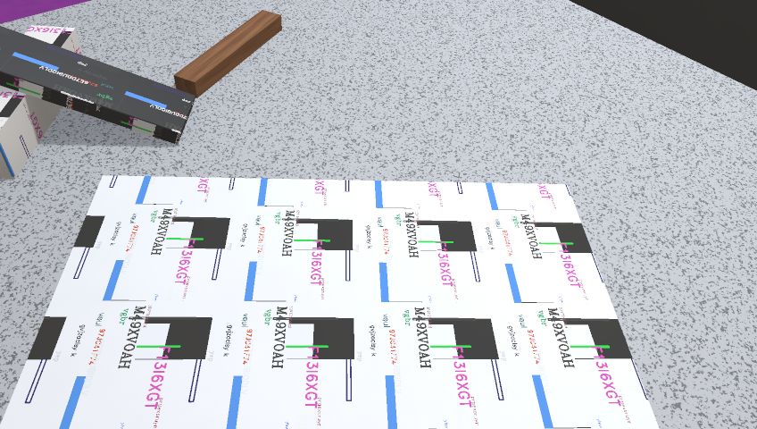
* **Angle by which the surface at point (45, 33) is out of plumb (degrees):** 90 deg
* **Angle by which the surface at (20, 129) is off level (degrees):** 90 deg
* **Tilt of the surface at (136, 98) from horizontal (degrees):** 21 deg
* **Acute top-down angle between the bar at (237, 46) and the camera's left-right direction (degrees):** 65 deg
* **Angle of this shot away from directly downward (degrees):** 46 deg
